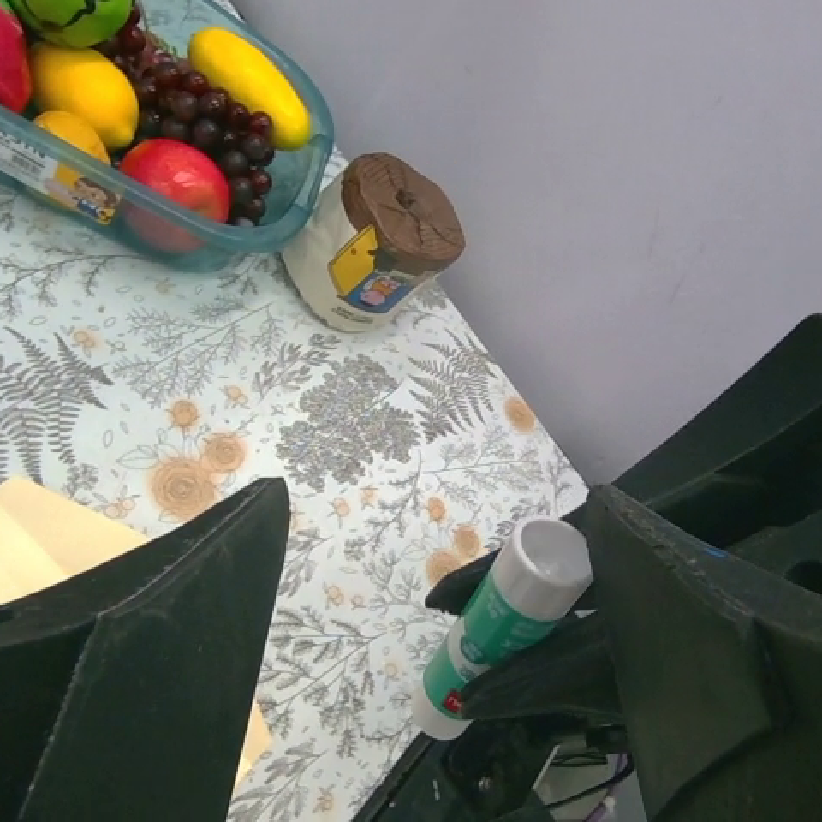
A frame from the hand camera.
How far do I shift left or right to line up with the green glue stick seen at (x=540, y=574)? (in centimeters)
In the left-right direction, the green glue stick seen at (x=540, y=574) is displaced from the claw by 2 cm right.
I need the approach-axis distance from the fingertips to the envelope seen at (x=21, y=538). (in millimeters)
The remaining forward travel before the fingers are even with the envelope seen at (x=21, y=538) is 105 mm.
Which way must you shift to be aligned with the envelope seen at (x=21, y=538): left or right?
The envelope seen at (x=21, y=538) lies to the gripper's left.
